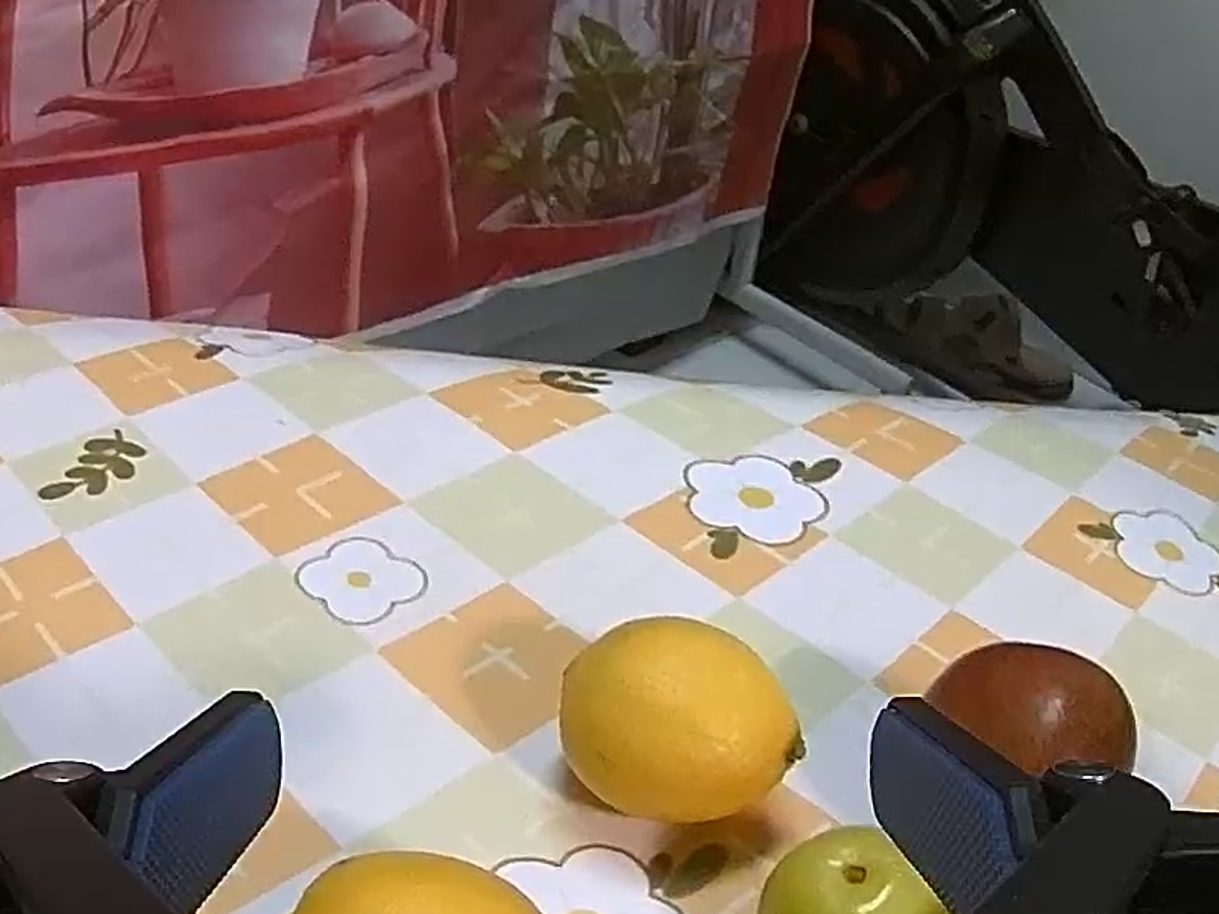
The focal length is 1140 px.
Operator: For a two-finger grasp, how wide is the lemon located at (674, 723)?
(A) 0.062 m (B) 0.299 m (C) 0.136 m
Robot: A
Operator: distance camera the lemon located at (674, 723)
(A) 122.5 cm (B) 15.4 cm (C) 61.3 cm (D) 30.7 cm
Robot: D
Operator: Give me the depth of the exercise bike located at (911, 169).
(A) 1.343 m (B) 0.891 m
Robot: A
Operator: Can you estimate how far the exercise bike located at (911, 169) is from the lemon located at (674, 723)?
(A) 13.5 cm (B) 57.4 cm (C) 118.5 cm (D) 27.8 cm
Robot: C
